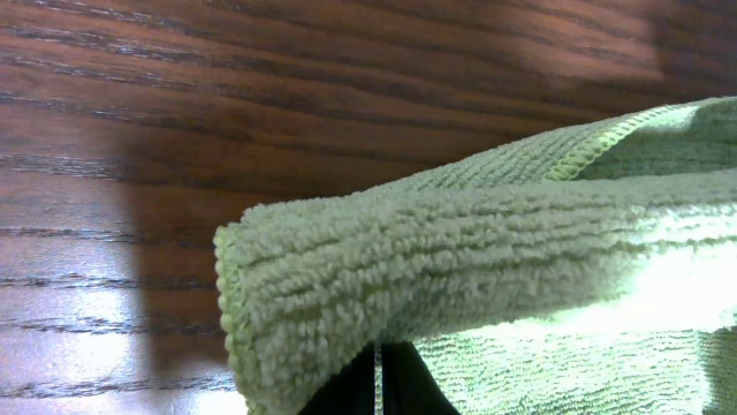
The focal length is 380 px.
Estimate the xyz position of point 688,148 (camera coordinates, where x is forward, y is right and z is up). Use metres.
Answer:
(0.103, 0.088, 0.017)

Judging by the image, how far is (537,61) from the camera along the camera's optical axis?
0.097 m

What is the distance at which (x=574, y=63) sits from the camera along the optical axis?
0.101 meters

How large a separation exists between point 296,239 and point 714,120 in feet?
0.396

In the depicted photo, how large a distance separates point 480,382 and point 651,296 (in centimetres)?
4.8

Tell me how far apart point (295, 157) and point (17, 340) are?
6.6 centimetres

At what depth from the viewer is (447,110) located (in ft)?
0.303

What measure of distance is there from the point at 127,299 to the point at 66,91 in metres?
0.042

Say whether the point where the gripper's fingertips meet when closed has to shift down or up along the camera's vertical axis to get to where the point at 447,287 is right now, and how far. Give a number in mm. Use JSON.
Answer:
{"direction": "up", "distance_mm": 19}

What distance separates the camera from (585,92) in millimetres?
105

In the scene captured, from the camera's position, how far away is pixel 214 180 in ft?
0.258

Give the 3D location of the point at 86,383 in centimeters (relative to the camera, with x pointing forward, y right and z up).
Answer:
(8.0, -6.2, -3.8)

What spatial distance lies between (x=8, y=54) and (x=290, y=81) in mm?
48

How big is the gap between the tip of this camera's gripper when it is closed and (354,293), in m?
0.033

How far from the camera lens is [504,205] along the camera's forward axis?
0.249 feet

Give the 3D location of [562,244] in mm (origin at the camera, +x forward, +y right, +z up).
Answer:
(74, 38, -7)

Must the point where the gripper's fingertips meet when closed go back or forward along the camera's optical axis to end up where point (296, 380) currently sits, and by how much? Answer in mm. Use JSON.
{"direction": "back", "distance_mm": 30}

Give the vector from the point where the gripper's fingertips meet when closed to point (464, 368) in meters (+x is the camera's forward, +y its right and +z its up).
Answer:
(0.005, 0.026, -0.009)

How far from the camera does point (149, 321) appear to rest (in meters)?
0.081

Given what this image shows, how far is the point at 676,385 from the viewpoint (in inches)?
5.14

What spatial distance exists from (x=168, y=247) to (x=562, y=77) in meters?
0.107

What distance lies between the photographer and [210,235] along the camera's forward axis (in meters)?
0.081
